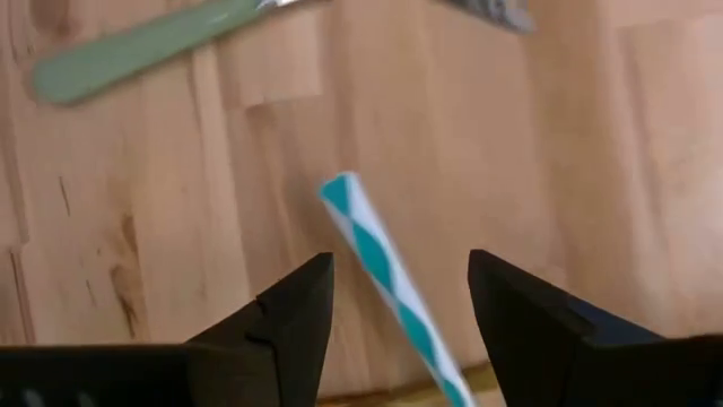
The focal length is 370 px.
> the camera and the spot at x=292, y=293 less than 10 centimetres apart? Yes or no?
yes
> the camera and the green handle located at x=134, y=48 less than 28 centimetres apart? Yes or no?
yes
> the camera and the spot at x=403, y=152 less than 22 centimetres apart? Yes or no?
yes
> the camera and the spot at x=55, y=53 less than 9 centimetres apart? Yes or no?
no
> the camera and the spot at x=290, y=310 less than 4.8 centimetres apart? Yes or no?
no
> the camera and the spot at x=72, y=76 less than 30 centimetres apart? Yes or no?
yes
